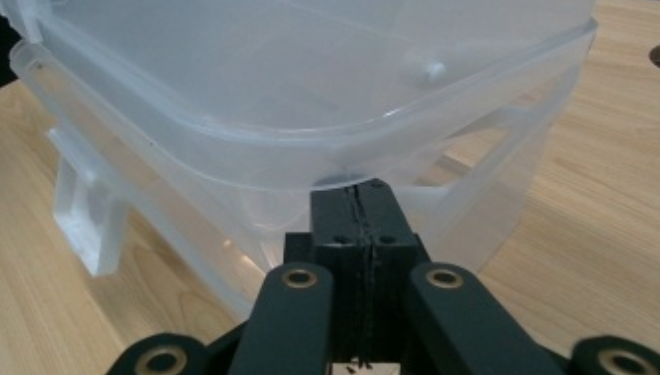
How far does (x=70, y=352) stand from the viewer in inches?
9.38

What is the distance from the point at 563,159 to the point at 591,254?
74 millimetres

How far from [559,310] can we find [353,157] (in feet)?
0.55

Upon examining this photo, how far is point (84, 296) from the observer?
0.862 ft

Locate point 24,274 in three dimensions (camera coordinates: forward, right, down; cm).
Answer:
(28.1, -20.6, 5.9)

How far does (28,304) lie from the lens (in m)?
0.26

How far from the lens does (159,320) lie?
0.24m

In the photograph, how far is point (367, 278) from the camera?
0.275ft

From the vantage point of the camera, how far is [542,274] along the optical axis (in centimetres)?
23.4

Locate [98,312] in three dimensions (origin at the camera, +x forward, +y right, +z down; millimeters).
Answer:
(253, -140, 75)

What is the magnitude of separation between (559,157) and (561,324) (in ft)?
0.39

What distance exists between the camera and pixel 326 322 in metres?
0.06

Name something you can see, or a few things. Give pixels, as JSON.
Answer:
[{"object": "box", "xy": [288, 62]}]

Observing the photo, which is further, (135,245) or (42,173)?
(42,173)

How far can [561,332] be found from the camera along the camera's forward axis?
0.21m

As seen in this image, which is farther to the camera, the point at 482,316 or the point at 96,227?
the point at 96,227

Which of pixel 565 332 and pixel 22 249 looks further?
pixel 22 249

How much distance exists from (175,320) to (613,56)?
1.256 feet
